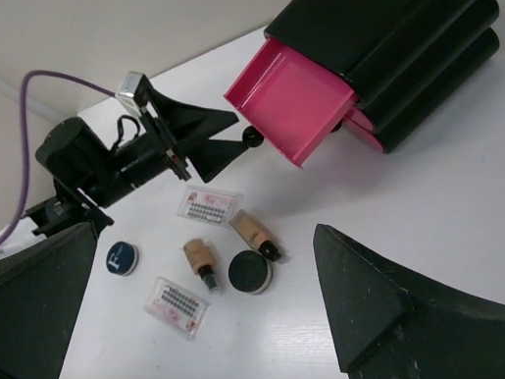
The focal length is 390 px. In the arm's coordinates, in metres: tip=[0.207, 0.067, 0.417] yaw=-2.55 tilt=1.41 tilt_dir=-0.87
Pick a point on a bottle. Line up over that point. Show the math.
Bottle: at (246, 226)
Spot straight below the gripper: (411, 340)
Error right in the image ≈ -0.193 m
Error up in the image ≈ 0.174 m
Image right, in the arm's axes = (cos(yaw), sin(yaw)) = (cos(-2.55), sin(-2.55)) = (-0.830, -0.558)
Image up, in the arm's axes = (-sin(yaw), cos(yaw)) = (0.558, -0.830)
Move = error right · image right + error up · image up = -0.193 · (-0.830, -0.558) + 0.174 · (0.558, -0.830) = (0.257, -0.037) m
Goal = tip + move = (0.207, 0.067) + (0.257, -0.037) = (0.464, 0.030) m
Distance to move = √(0.257² + (-0.037)²) = 0.260 m
Lined up before moving (within 0.02 m)? 0.260 ≥ 0.02, so no
